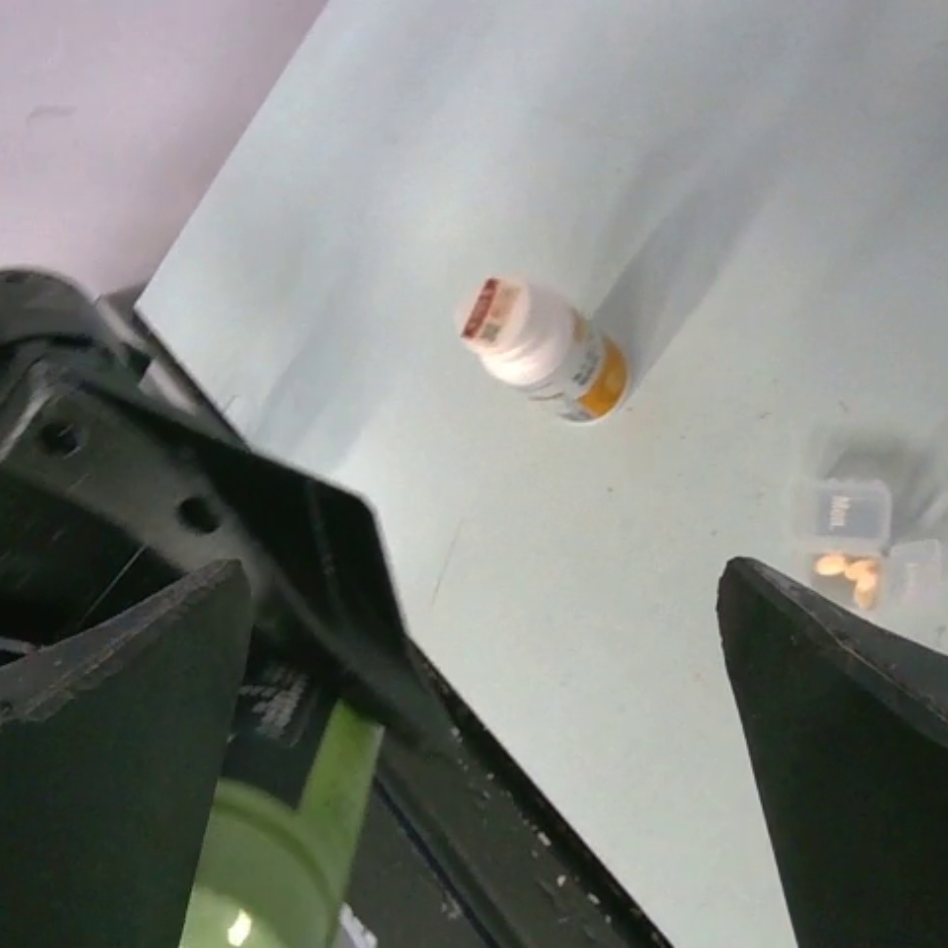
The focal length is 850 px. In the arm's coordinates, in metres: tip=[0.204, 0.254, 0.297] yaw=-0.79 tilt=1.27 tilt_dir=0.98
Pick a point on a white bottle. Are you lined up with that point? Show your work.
White bottle: pixel (546, 354)
Going straight down, the gripper lands at: (830, 689)
Offset right in the picture: about -0.090 m
Offset up in the picture: about 0.149 m
Picture right, in the arm's axes = (cos(yaw), sin(yaw)) = (cos(-0.79), sin(-0.79)) = (0.704, -0.710)
Picture up, in the arm's axes = (-sin(yaw), cos(yaw)) = (0.710, 0.704)
Move = offset right * picture right + offset up * picture up = -0.090 * (0.704, -0.710) + 0.149 * (0.710, 0.704) = (0.042, 0.169) m
New position = tip + move = (0.204, 0.254) + (0.042, 0.169) = (0.246, 0.423) m
Distance to move = sqrt(0.042^2 + 0.169^2) = 0.174 m
Lined up (within 0.02 m)? 0.174 >= 0.02, so no
